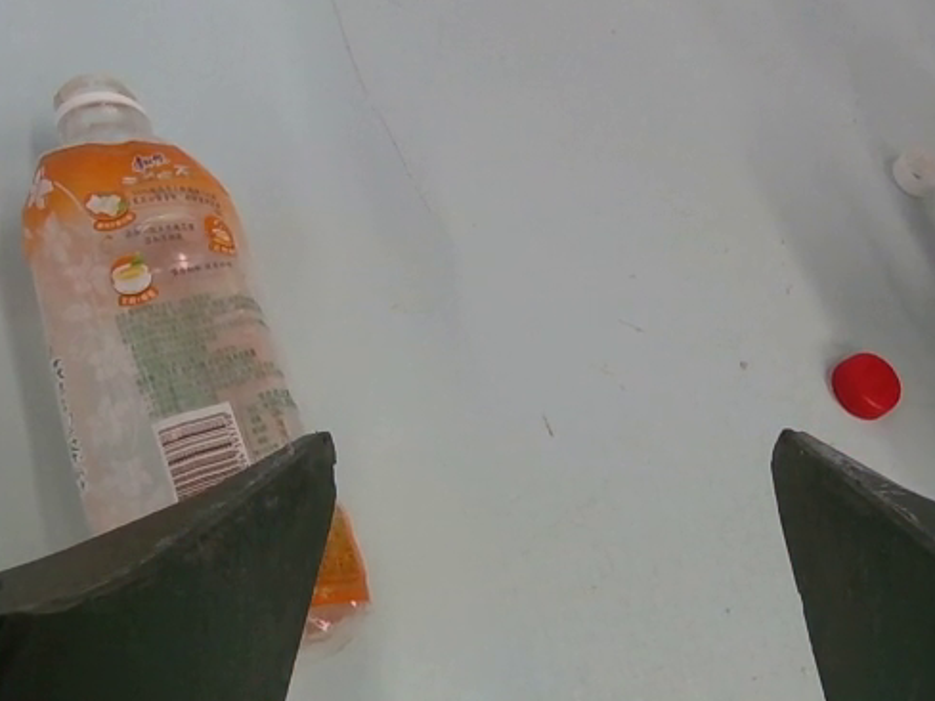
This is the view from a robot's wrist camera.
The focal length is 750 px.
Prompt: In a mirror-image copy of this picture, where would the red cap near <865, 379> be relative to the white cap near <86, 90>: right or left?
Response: left

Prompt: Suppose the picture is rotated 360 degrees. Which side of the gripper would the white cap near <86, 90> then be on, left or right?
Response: left

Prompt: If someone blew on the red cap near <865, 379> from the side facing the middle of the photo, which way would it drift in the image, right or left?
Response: right

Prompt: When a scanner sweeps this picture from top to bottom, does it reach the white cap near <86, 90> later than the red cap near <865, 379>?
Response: no

